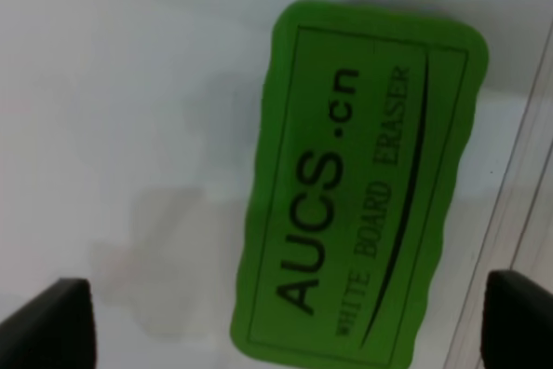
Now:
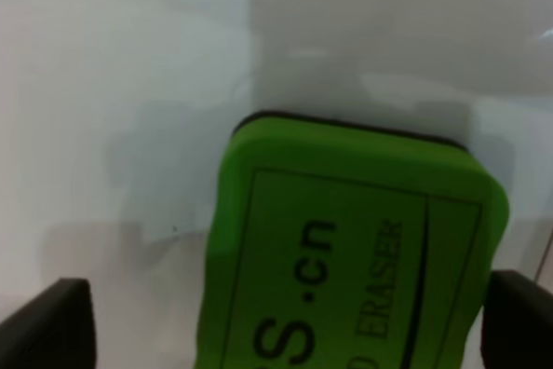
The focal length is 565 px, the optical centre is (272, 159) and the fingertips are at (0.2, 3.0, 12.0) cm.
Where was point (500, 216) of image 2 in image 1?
[482, 61]
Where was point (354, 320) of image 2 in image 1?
[372, 150]
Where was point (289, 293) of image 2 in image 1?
[324, 129]
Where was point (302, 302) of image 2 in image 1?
[333, 137]
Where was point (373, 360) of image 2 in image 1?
[387, 183]
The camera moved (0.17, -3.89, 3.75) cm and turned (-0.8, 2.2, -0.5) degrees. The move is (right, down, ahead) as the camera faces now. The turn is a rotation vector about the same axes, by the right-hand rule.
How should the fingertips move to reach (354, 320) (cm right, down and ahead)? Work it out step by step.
Match in image 1: (372, 150)
Lens distortion: small
Corrected for the turn = (372, 150) rotated by (0.8, -2.2, 0.5) degrees = (350, 143)
Disparity in y = 143 - 320 = -177 px
Pixels from centre = 143 - 159 = -16 px
Depth = (focal length · move down - pixels from centre · move ahead) / disparity = (565 · (-3.89) - (-16) · 3.75) / (-177) = (-2197.85 - (-60)) / (-177) = -2137.85 / (-177) = 12.1 cm
Right of the camera = (x - centre x) · depth / focal length = (354 - 272) · 12.1 / 565 = 1.8 cm
Down from the camera = (y - centre y) · depth / focal length = (320 - 159) · 12.1 / 565 = 3.4 cm
From the fingertips = (right, down, depth) - fingertips = (1.8, 3.4, 12.1) - (0.2, 3.0, 12.0) = (1.6, 0.4, 0.1) cm
Between the fingers? yes
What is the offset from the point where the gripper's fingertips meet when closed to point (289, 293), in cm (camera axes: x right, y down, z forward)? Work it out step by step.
Match in image 1: (324, 129)
Lens distortion: small
Corrected for the turn = (324, 129) rotated by (0.8, -2.2, 0.5) degrees = (303, 122)
Disparity in y = 122 - 293 = -171 px
Pixels from centre = 122 - 159 = -37 px
Depth = (focal length · move down - pixels from centre · move ahead) / disparity = (565 · (-3.89) - (-37) · 3.75) / (-171) = (-2197.85 - (-138.75)) / (-171) = -2059.1 / (-171) = 12.0 cm
Right of the camera = (x - centre x) · depth / focal length = (289 - 272) · 12.0 / 565 = 0.4 cm
Down from the camera = (y - centre y) · depth / focal length = (293 - 159) · 12.0 / 565 = 2.8 cm
From the fingertips = (right, down, depth) - fingertips = (0.4, 2.8, 12.0) - (0.2, 3.0, 12.0) = (0.2, -0.2, 0.0) cm
Between the fingers? yes
